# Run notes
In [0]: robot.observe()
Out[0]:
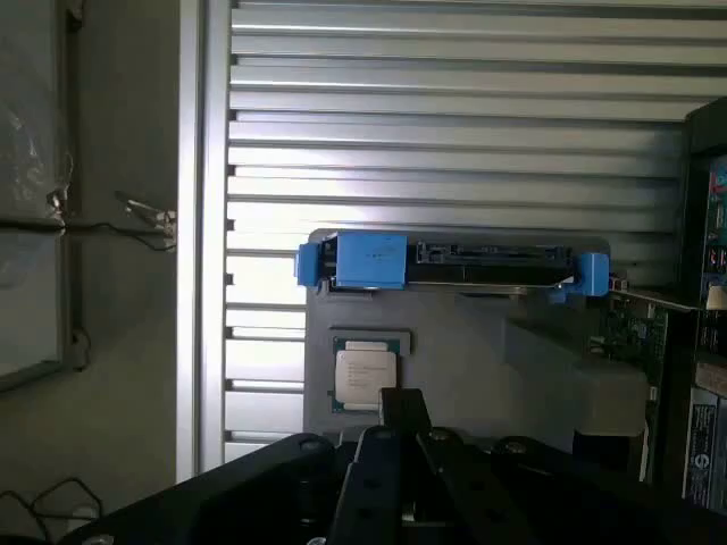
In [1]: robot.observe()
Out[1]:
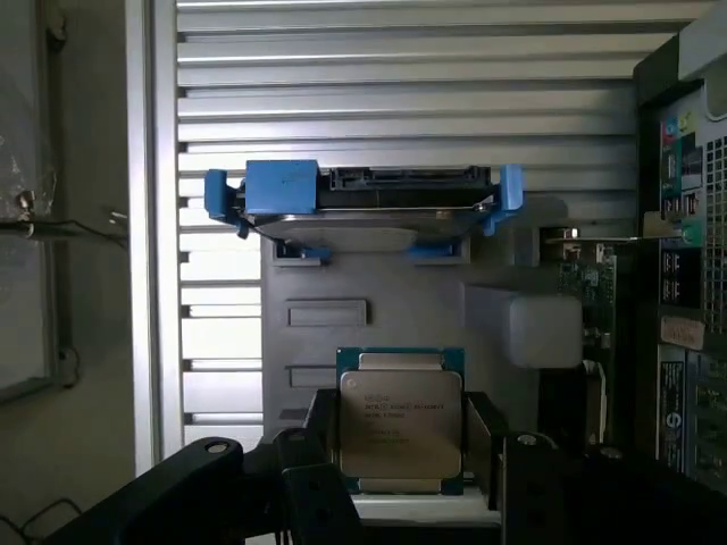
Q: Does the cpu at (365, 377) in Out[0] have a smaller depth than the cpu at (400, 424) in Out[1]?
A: No.
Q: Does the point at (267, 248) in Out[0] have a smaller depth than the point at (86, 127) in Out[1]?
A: Yes.
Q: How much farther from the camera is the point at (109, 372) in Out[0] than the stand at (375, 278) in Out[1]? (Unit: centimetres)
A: 86.2 centimetres.
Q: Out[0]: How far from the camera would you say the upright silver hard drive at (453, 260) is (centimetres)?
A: Approximately 17.3 centimetres.
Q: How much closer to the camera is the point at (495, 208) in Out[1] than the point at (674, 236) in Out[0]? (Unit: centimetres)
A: 15.3 centimetres.
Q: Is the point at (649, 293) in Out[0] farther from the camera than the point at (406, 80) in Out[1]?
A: No.
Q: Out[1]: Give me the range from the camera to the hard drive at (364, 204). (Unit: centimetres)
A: Approximately 16.7 centimetres.
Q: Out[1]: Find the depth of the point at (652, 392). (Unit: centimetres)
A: Approximately 30.2 centimetres.
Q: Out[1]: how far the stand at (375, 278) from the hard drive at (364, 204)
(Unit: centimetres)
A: Approximately 15.0 centimetres.
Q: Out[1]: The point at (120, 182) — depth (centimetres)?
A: Approximately 112.2 centimetres.
